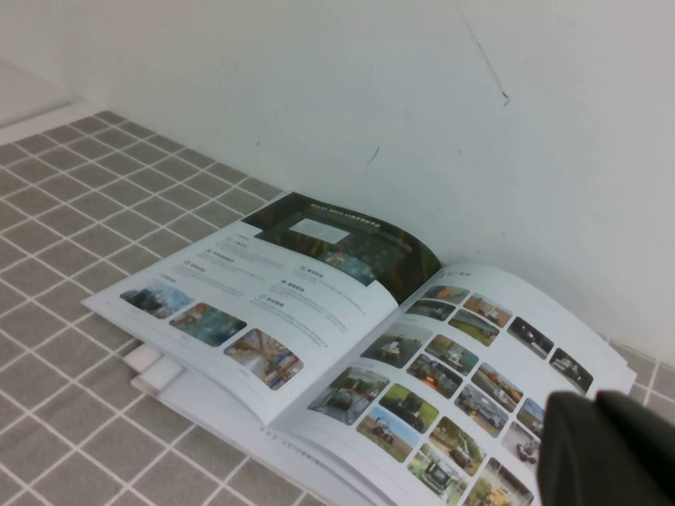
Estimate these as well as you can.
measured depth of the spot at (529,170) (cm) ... 59.0
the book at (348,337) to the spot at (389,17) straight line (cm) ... 29.2
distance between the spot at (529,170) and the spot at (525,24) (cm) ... 12.7
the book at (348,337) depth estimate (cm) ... 54.4
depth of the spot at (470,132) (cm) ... 60.0
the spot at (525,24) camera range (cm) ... 53.0
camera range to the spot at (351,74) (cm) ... 63.2
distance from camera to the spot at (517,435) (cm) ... 48.4
